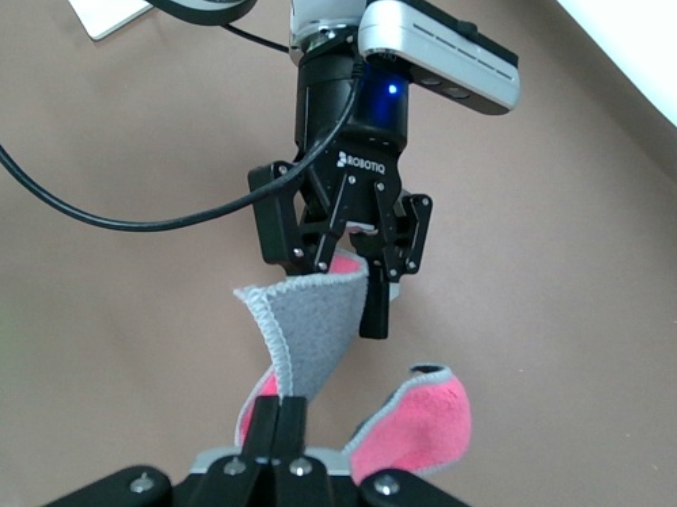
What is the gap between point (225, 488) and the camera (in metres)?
0.110

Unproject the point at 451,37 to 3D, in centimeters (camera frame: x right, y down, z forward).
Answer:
(7.1, -13.6, 32.9)

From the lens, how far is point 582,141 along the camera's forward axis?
69.5cm

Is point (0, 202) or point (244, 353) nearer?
point (244, 353)

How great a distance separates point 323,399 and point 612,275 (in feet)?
1.257

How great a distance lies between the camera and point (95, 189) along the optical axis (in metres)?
0.739

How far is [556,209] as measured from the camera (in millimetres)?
676

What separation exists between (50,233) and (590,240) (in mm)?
727

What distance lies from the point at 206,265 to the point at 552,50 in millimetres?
561

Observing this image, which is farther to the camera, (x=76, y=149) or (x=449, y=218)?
(x=76, y=149)

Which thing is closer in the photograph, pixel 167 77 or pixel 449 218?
pixel 449 218

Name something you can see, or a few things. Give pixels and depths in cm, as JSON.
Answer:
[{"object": "cloth", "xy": [315, 332], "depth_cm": 18.3}]

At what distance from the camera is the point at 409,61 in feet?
1.048

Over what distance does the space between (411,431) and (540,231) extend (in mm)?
509

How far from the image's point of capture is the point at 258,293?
171 millimetres

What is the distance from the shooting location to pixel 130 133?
2.480ft

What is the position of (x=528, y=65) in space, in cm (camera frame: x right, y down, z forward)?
(26.3, -26.1, 72.8)

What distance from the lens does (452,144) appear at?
709mm
